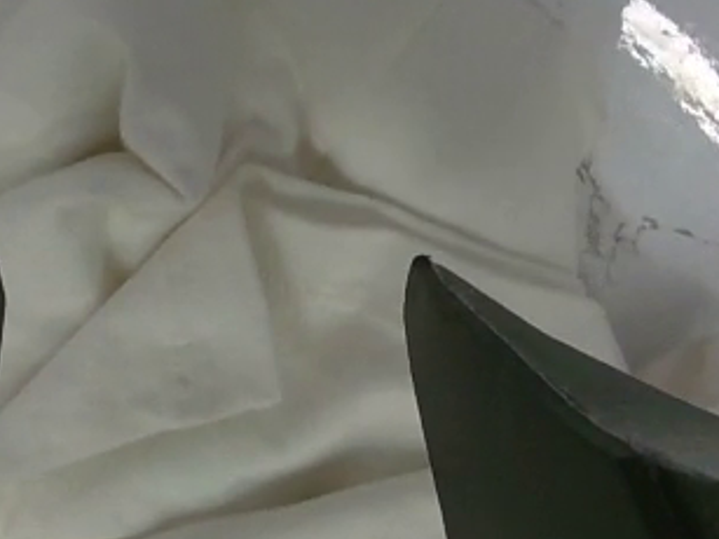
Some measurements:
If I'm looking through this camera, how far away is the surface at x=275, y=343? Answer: Around 0.185 m.
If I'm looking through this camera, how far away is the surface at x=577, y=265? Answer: Around 0.207 m.
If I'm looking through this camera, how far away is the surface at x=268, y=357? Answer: Around 0.184 m.
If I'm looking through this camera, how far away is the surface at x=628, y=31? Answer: Around 0.187 m.
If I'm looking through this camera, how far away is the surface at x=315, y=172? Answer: Around 0.194 m.
